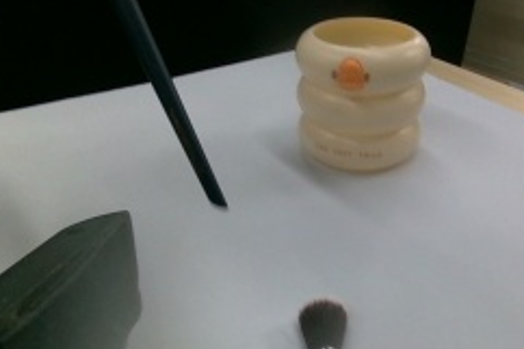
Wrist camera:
Q1. Which direction, right or left, would you tug the cup to get it nearer the middle of the image?
A1. Left

Q2. Would the test x < width / 2 evaluate to true for the cup?
A2. No

